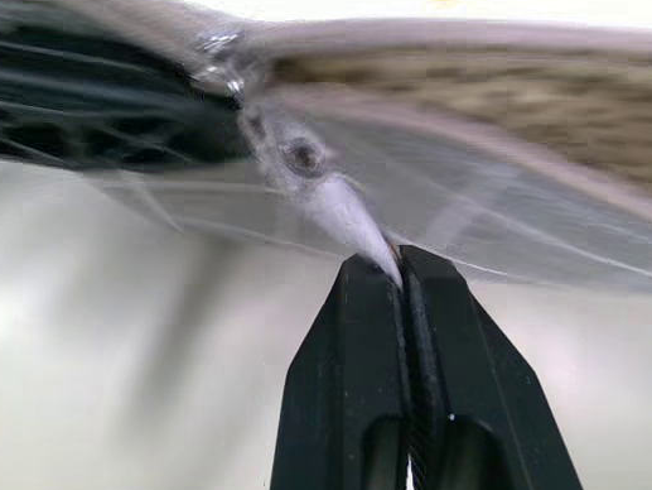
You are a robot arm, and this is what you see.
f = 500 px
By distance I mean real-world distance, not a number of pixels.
> How far is the point at (14, 20) located from the point at (348, 220)?
The 3D distance between the point at (14, 20) and the point at (348, 220) comes to 6.6 centimetres.
> Could you estimate how far the point at (375, 308) is from the camera?
The picture puts the point at (375, 308) at a depth of 7.0 centimetres.
> In three-dimensional space, how far apart are the point at (69, 38) and the point at (96, 70)?
The point at (69, 38) and the point at (96, 70) are 0.9 centimetres apart.
> How far into the scene is the point at (348, 220), counting from the camera?
The point at (348, 220) has a depth from the camera of 8.2 centimetres.
> The point at (260, 120) — depth?
Seen from the camera, the point at (260, 120) lies at a depth of 8.1 centimetres.
